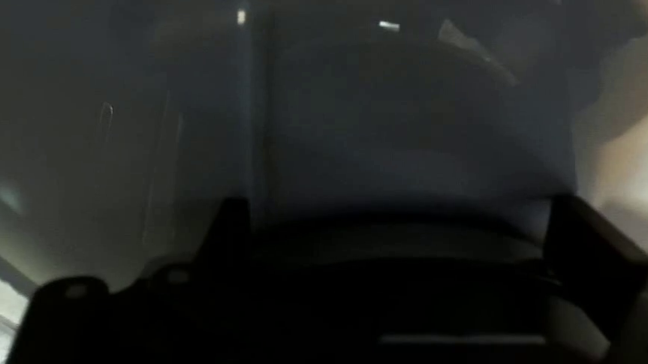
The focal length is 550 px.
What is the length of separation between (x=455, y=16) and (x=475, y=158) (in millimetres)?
48

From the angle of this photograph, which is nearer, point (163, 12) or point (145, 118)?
point (163, 12)

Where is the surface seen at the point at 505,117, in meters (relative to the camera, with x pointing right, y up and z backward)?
(0.042, 0.015, -0.131)

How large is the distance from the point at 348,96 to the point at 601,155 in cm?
7.1

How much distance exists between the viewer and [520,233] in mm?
173

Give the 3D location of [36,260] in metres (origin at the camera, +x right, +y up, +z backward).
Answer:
(-0.093, -0.026, -0.174)

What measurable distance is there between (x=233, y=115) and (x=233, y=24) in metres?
0.026

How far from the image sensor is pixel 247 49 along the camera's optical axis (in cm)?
10.8

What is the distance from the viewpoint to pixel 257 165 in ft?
0.459

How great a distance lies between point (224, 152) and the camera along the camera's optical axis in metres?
0.135

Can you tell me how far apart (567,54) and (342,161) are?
0.183 feet

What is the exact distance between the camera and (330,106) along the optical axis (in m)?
0.124

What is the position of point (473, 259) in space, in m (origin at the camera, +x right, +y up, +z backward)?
(0.039, -0.020, -0.150)

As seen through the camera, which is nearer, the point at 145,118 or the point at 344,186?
the point at 145,118

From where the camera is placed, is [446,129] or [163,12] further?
[446,129]

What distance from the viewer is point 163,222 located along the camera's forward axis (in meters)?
0.159

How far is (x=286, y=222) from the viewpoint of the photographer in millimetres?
161

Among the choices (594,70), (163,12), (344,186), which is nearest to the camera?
(163,12)

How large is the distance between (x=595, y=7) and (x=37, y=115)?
0.386 ft

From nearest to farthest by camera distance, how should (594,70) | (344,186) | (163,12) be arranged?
(163,12) < (594,70) < (344,186)

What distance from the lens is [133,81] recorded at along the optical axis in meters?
0.113

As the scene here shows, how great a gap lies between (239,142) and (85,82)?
3.7cm

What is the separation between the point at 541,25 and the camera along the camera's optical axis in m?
0.109
